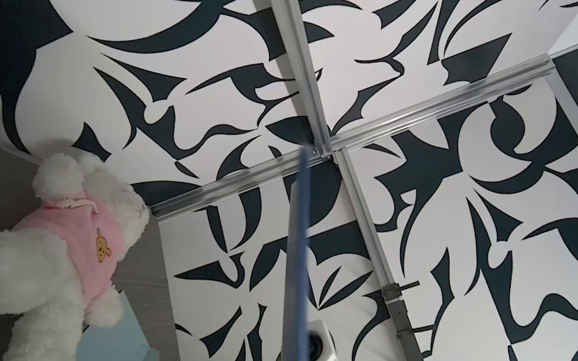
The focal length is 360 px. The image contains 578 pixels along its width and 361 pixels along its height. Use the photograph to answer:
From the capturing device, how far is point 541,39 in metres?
0.733

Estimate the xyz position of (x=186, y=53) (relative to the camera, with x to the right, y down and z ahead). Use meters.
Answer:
(-0.134, -0.157, 0.486)

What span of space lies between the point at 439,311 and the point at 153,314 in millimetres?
560

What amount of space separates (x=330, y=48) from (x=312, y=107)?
10.8 cm

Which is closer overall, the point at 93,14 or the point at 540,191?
the point at 93,14

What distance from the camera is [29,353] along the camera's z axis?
0.345 m

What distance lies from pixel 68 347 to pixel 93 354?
0.155 m

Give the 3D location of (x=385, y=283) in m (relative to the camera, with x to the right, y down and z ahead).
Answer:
(0.198, 0.197, 0.727)

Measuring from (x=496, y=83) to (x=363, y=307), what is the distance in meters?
0.550

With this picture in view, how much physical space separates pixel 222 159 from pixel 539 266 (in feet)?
2.196

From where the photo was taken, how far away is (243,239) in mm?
836

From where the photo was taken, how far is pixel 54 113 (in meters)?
0.503

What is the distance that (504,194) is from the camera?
2.474ft

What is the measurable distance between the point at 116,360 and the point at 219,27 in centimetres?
47.6

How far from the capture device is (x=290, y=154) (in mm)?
848

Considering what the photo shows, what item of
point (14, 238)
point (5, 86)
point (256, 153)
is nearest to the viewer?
point (14, 238)

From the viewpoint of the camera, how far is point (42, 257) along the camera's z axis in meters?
0.316

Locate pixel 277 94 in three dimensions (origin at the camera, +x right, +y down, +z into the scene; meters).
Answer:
(-0.018, -0.139, 0.634)

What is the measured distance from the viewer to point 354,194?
31.08 inches

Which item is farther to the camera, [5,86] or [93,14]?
[5,86]

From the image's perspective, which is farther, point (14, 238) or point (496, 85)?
point (496, 85)

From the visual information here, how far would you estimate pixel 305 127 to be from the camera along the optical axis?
30.19 inches

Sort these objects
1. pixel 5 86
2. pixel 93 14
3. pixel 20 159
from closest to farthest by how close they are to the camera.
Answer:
pixel 93 14, pixel 5 86, pixel 20 159
